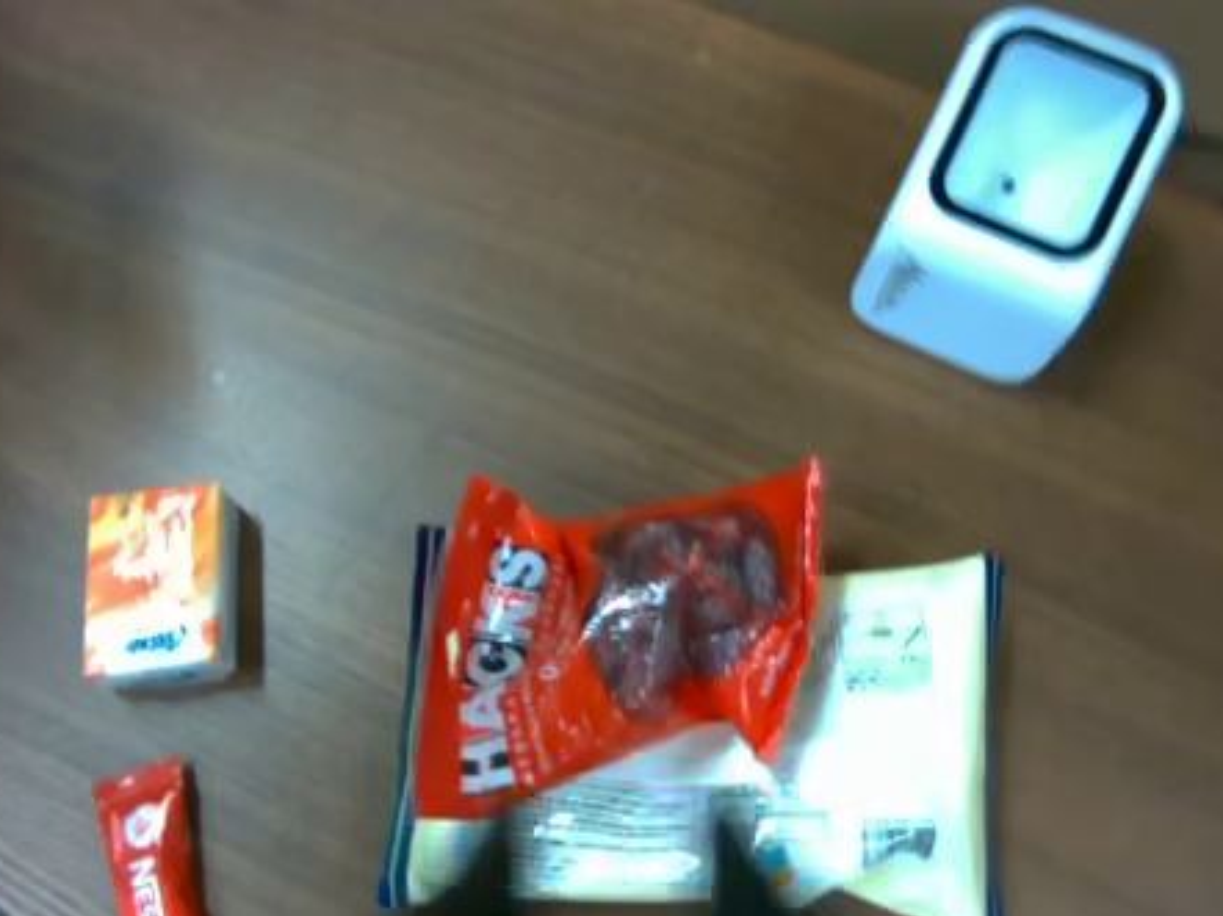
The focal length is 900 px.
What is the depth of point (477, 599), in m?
0.29
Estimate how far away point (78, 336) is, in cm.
40.6
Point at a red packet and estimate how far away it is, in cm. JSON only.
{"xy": [139, 801], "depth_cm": 33.2}
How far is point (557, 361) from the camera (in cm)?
40.5
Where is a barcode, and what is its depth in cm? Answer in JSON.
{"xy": [889, 834], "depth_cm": 30.0}
